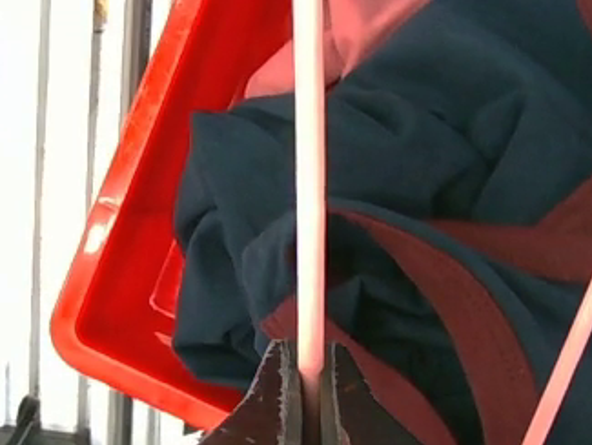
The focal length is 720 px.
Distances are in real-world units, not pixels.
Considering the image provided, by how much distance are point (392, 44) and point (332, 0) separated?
0.05 meters

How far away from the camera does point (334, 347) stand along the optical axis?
0.446 ft

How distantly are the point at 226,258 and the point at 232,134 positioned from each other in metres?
0.05

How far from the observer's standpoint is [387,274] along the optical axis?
228 mm

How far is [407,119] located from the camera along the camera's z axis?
0.803ft

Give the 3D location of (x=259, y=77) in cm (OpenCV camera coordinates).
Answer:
(-1.6, -6.5, 32.6)

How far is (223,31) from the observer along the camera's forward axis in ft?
1.10

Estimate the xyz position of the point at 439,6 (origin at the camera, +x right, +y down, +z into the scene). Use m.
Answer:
(0.055, -0.082, 0.277)

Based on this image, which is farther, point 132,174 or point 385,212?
point 132,174

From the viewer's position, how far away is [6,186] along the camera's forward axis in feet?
1.32

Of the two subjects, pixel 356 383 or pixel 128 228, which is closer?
pixel 356 383

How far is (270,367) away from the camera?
12.3 cm

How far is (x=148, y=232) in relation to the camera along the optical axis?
35.1 centimetres

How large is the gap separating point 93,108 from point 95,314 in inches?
4.90

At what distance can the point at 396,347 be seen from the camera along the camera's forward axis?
8.87 inches

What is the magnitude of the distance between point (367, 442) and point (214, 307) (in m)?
0.21

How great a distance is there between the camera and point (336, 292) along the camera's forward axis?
0.735ft

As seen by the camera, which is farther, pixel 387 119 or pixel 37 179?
pixel 37 179

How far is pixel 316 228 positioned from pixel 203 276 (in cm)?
18.4

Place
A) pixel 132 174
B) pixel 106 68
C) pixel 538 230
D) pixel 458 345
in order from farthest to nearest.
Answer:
pixel 106 68
pixel 132 174
pixel 538 230
pixel 458 345

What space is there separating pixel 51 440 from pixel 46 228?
0.390ft

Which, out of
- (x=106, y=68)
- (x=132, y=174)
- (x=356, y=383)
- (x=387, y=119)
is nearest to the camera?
(x=356, y=383)

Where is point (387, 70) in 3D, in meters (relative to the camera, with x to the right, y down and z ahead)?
(0.034, -0.057, 0.271)
